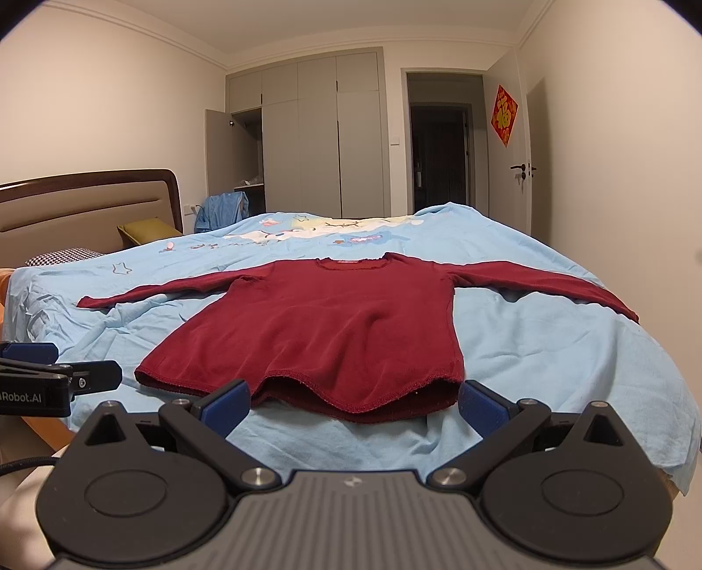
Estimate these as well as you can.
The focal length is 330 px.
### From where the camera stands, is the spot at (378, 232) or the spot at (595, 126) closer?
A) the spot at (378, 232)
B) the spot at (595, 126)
A)

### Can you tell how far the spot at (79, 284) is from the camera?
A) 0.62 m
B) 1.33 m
A)

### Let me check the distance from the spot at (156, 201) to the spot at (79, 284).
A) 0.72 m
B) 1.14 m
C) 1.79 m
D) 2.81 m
C)

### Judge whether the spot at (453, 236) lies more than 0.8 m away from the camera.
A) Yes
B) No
A)

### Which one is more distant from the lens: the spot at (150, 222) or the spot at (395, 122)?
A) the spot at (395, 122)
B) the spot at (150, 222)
A)

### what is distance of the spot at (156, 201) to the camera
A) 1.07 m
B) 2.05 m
B)

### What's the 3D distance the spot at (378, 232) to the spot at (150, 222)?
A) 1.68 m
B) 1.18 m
A)

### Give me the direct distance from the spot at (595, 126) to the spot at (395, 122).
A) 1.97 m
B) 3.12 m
A)

